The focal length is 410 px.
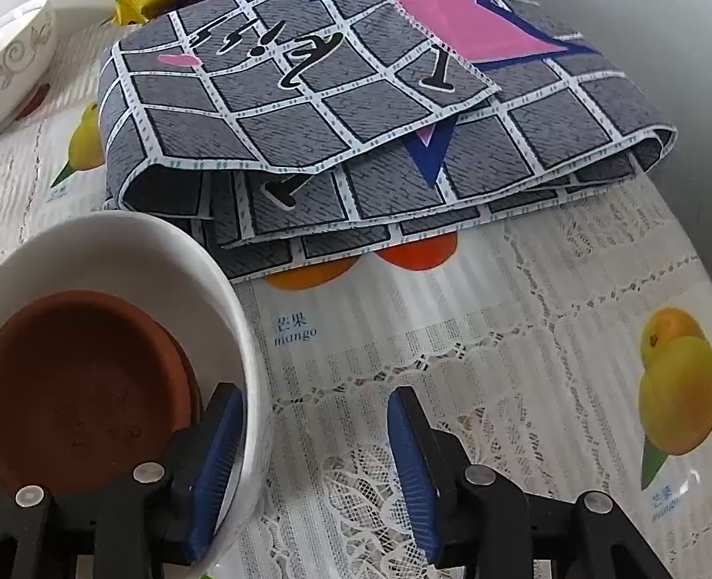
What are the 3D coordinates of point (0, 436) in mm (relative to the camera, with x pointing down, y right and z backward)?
(45, -107, -84)

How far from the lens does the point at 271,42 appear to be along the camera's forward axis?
0.180 m

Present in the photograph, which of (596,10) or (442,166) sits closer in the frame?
(442,166)

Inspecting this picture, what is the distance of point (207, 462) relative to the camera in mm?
76

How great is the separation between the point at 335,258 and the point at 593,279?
0.113 metres

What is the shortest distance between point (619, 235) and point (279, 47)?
192mm

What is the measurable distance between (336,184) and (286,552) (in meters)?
0.138

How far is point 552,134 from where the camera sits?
0.151 meters

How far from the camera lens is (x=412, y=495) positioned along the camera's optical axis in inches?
3.23

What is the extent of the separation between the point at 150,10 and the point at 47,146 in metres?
0.146

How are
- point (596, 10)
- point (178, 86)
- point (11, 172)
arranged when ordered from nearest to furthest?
1. point (178, 86)
2. point (11, 172)
3. point (596, 10)

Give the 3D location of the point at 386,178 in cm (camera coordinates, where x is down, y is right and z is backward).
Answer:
(-4.4, 1.3, -16.0)

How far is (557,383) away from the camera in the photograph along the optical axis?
141 millimetres

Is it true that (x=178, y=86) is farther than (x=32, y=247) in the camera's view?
Yes

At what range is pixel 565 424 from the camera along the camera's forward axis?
135 mm

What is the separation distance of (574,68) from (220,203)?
0.579 ft

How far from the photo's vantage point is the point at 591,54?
0.162 metres

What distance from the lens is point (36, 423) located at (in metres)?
0.097

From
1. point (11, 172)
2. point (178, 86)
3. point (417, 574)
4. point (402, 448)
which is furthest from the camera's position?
point (11, 172)

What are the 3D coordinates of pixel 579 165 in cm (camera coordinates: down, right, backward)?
(-5.0, 9.2, -14.4)

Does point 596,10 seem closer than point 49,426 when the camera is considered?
No

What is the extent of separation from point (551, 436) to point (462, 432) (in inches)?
1.41

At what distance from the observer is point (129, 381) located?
0.364ft
